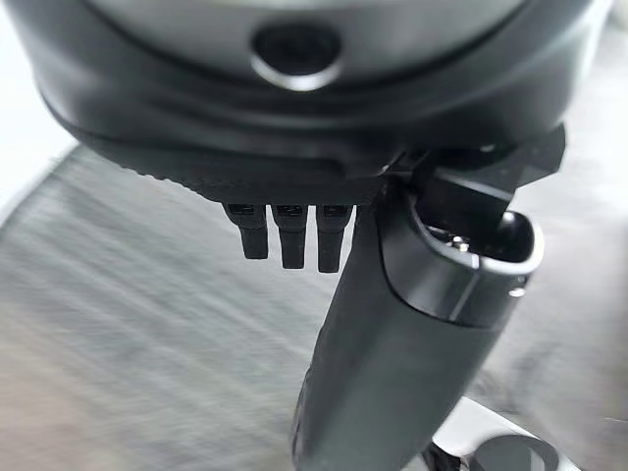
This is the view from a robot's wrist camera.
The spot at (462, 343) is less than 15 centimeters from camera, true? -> Yep.
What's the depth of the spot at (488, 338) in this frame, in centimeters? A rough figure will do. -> 7 centimeters.
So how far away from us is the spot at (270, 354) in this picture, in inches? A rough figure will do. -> It's about 23 inches away.
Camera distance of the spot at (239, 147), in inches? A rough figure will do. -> Roughly 2 inches from the viewpoint.
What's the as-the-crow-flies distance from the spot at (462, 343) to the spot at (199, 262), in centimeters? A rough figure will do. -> About 59 centimeters apart.
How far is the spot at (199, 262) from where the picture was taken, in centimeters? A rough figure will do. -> That's 58 centimeters.
